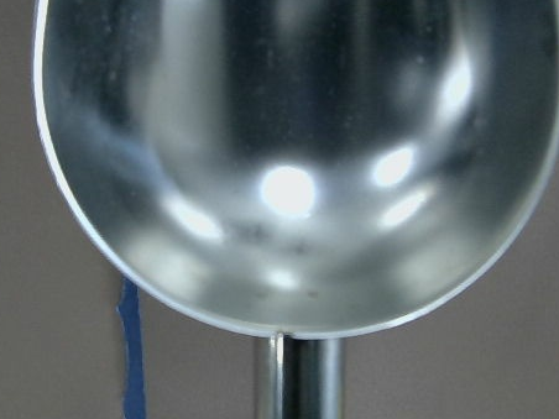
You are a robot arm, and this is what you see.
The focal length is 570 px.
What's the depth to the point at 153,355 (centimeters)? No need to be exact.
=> 24
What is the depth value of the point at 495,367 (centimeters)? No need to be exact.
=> 25
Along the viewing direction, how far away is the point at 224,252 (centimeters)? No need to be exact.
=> 12
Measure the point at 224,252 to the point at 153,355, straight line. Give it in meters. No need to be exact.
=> 0.14
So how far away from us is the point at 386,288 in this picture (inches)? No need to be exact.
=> 5
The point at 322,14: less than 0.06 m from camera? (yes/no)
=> no
